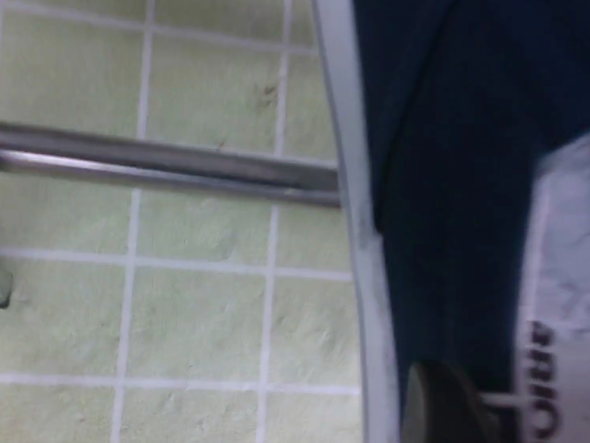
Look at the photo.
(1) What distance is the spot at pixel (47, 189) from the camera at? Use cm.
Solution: 23.1
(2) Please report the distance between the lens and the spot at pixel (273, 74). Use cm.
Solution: 25.5
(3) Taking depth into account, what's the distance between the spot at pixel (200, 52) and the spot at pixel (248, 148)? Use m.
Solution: 0.037
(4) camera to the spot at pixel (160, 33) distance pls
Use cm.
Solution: 24.6
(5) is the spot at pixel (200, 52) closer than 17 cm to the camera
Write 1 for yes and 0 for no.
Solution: 0
